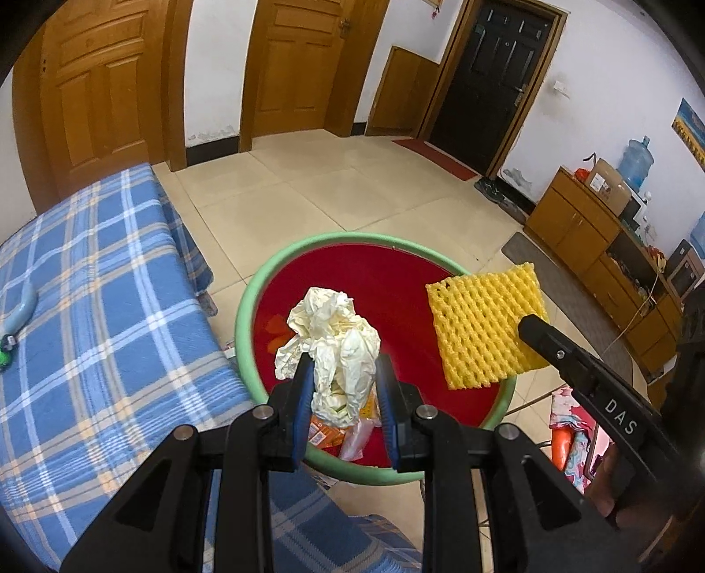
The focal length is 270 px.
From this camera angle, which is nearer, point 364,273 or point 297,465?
point 297,465

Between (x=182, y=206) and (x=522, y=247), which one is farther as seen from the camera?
(x=522, y=247)

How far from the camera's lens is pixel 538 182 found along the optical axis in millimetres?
1732

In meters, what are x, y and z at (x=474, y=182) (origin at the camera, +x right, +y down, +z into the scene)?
(1.067, -0.935, 2.003)

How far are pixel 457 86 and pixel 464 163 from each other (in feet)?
2.71

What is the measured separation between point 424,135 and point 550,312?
84.80 inches

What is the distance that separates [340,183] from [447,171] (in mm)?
1100

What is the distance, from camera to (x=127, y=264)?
17.0 cm

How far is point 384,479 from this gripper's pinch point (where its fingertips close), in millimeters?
91

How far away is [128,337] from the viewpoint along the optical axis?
13.8 cm

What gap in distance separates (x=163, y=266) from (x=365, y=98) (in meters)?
2.21

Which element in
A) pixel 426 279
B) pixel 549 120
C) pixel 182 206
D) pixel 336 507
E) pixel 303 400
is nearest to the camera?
pixel 303 400

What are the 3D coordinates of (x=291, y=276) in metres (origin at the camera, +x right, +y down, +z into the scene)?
(-0.055, -0.015, 0.253)

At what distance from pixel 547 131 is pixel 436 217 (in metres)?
1.44

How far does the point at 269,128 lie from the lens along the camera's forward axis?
5.392 ft

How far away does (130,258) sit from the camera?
17.3 centimetres

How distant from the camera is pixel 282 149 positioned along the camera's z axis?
1.56m

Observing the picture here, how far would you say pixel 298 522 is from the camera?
0.10 m

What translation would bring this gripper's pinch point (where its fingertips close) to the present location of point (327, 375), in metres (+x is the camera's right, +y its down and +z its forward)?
(-0.009, -0.001, -0.023)

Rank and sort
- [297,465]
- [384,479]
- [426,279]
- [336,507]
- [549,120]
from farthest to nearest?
[549,120] → [426,279] → [384,479] → [336,507] → [297,465]

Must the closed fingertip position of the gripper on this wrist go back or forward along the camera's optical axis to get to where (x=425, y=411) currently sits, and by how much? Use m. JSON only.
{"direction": "back", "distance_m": 0.055}

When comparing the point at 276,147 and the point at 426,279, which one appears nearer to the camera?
the point at 426,279

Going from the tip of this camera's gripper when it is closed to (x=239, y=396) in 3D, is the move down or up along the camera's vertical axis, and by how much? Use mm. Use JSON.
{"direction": "down", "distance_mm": 26}

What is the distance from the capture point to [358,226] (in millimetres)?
1187

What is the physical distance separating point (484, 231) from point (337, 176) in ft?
3.09

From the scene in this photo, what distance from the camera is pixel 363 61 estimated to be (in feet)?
4.73

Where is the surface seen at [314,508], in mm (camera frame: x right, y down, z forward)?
(-18, 115, 109)
